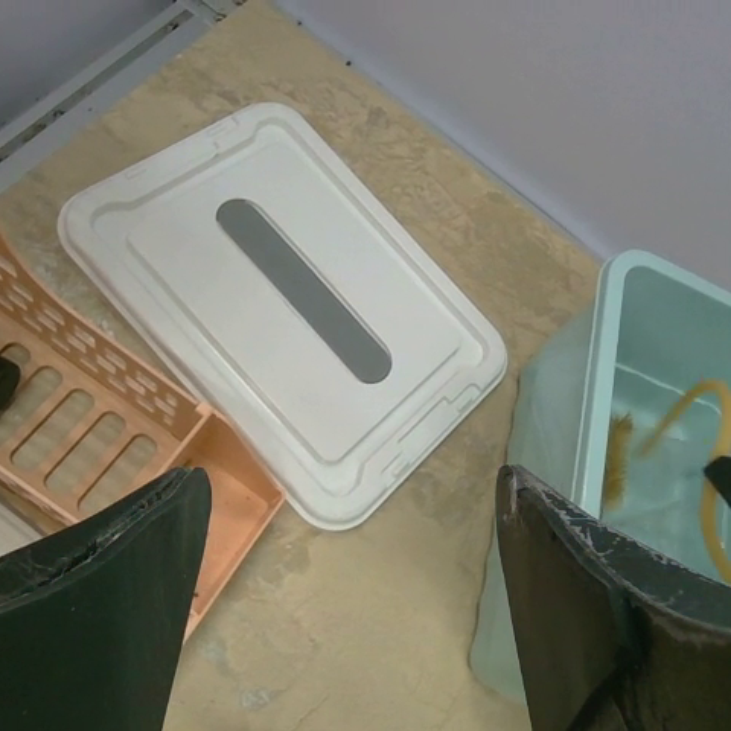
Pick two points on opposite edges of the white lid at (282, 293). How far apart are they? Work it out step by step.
Physical span ≈ 28.9 cm
Opposite edges: (157, 154), (427, 454)
Span in the image = √((427 − 157)² + (454 − 154)²) = 404 px
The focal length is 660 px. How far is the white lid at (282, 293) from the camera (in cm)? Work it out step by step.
Depth = focal length × physical span / span in the image = 660 × 28.9 / 404 = 47.2 cm
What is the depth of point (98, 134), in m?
0.471
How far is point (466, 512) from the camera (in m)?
0.471
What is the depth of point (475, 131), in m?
0.594
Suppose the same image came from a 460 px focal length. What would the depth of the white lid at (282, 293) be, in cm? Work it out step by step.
Depth = focal length × physical span / span in the image = 460 × 28.9 / 404 = 32.9 cm
